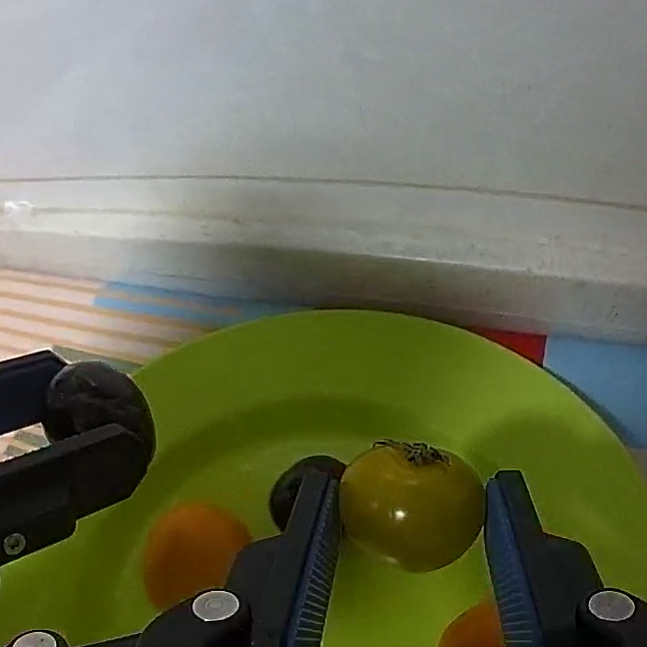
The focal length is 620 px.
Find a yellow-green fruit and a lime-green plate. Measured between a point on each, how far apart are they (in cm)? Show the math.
Yellow-green fruit: at (412, 505), depth ≈ 11.1 cm
Lime-green plate: at (294, 393), depth ≈ 20.6 cm
Gap in the image plane ≈ 4.1 cm
Depth gap = 20.6 - 11.1 = 9.5 cm
Total distance = √(gap in the image plane² + depth gap²) = √(4.1² + 9.5²) = 10.3 cm
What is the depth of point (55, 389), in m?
0.134
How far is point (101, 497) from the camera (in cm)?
11.5
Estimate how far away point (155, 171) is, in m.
0.221
